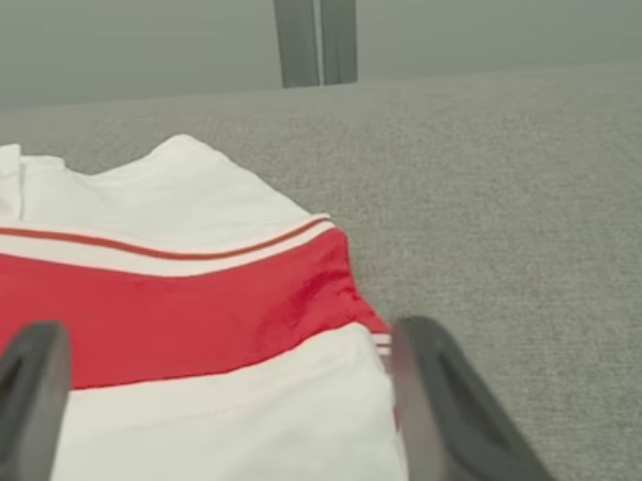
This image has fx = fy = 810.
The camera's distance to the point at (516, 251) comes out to 0.322 metres.
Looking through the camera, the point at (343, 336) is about 0.255 metres away.
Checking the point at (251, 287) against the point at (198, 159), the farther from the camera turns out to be the point at (198, 159).
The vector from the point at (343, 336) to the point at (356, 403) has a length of 0.028 metres.
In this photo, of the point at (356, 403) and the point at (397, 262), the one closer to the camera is the point at (356, 403).
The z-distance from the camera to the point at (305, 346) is 0.257 metres.
